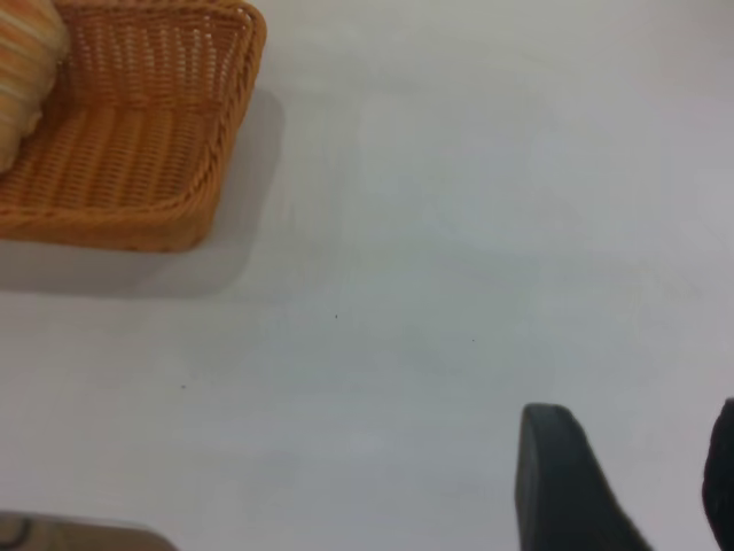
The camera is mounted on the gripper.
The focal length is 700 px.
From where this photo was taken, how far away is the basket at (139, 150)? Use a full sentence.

The camera sees the basket at (139, 150) at a depth of 52.4 centimetres.

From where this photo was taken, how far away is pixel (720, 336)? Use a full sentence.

The camera sees pixel (720, 336) at a depth of 45.9 centimetres.

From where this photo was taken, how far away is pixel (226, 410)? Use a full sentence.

The camera sees pixel (226, 410) at a depth of 43.2 centimetres.

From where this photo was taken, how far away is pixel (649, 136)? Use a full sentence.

The camera sees pixel (649, 136) at a depth of 54.2 centimetres.

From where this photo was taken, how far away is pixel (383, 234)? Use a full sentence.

The camera sees pixel (383, 234) at a depth of 49.7 centimetres.

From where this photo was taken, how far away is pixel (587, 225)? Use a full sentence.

The camera sees pixel (587, 225) at a depth of 50.1 centimetres.

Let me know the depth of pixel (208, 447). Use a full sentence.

From the lens, pixel (208, 447) is about 42.1 centimetres away.

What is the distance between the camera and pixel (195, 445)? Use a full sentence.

The camera is separated from pixel (195, 445) by 42.1 centimetres.

